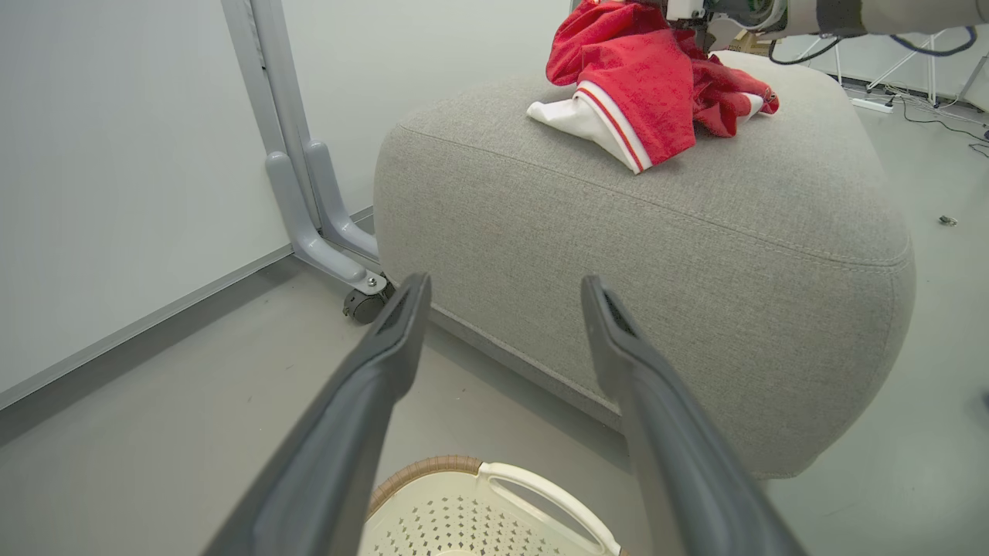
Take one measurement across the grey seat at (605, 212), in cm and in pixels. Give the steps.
Actual span ≈ 51.2 cm
Edges: (385, 138), (911, 315)
Span in the image = √((911 − 385)² + (315 − 138)²) = 555 px
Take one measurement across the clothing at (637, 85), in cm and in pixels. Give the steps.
Actual span ≈ 19.7 cm
Edges: (554, 41), (732, 135)
Span in the image = √((732 − 554)² + (135 − 41)²) = 201 px
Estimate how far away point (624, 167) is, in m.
0.332
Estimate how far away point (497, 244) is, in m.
0.383
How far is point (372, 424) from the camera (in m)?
0.070
